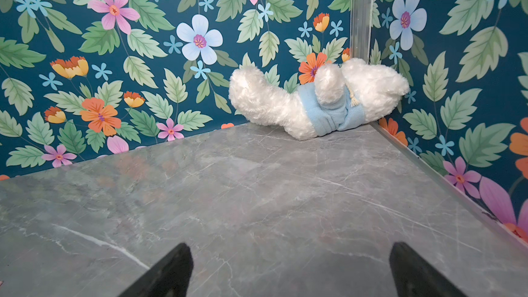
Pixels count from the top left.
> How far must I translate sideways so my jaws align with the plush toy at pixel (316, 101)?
0.047 metres to the right.
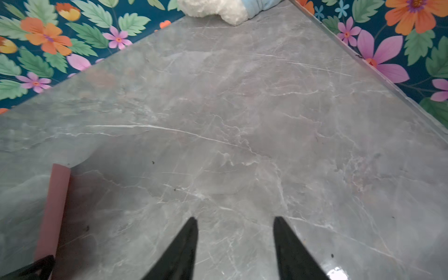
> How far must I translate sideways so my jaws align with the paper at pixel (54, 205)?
0.275 metres to the left.
